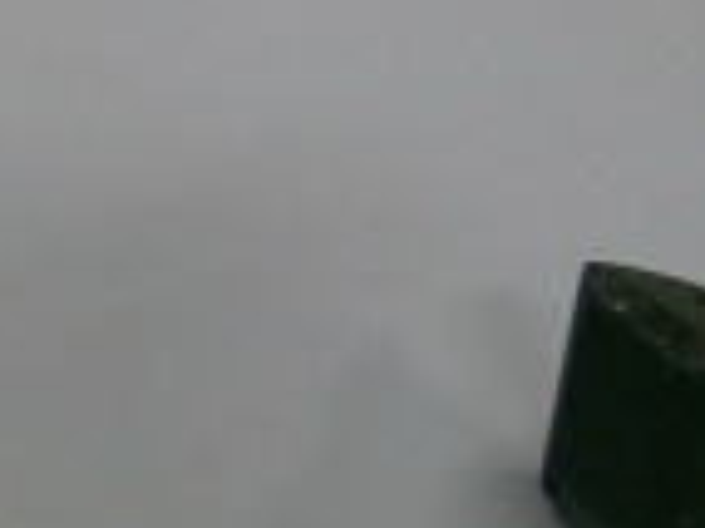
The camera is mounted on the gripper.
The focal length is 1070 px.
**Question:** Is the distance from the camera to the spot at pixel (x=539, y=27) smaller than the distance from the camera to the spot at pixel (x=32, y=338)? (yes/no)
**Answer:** No

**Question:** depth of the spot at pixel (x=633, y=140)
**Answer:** The depth of the spot at pixel (x=633, y=140) is 148 millimeters.

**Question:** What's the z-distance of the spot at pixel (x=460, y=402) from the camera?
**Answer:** The camera sees the spot at pixel (x=460, y=402) at a depth of 117 millimeters.

